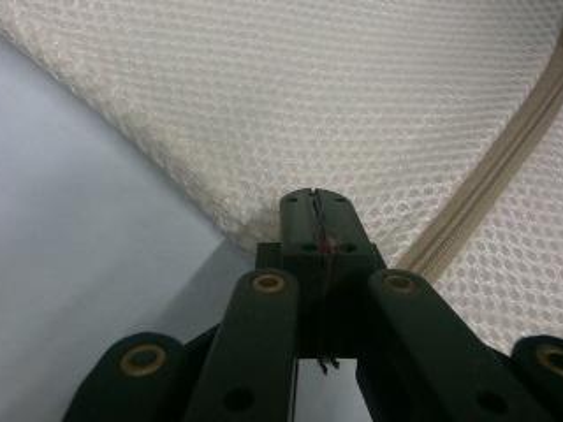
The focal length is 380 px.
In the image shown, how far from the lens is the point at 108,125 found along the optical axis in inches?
4.45

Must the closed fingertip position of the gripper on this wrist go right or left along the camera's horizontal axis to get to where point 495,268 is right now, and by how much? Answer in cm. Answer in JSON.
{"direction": "right", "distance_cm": 5.8}

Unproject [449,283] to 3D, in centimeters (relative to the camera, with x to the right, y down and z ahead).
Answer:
(4.6, 2.0, 10.5)

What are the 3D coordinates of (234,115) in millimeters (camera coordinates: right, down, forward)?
(-15, -30, 119)

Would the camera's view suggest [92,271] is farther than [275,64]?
No

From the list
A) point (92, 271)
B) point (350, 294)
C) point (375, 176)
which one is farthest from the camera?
point (375, 176)

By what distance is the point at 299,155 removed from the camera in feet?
0.390

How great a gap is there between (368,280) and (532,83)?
128 millimetres

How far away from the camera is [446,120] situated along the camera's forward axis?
0.439ft

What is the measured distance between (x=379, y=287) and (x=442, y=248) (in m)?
0.055

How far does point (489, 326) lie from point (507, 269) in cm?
2.6

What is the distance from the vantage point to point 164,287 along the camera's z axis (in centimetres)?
10.2

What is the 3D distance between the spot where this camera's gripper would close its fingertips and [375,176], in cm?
2.7

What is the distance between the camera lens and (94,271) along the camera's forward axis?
10.0cm

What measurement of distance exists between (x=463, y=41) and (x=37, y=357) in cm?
17.6

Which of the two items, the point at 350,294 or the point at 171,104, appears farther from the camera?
the point at 171,104

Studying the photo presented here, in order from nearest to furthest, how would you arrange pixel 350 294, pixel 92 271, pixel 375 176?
pixel 350 294 → pixel 92 271 → pixel 375 176

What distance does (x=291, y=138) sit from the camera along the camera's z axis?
0.120m

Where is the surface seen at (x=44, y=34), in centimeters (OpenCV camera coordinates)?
(-7.0, -5.2, 11.1)

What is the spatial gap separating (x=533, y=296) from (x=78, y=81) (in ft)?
0.496

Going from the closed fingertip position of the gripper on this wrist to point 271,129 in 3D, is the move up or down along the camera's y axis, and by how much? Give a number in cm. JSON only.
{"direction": "up", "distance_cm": 2.8}

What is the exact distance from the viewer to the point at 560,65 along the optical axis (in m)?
0.154

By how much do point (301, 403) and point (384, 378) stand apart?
4.3cm

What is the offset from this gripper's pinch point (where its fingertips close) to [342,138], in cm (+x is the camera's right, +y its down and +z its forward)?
(1.1, -2.6, 1.2)

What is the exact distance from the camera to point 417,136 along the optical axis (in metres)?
0.129

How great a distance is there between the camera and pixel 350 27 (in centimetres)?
14.1
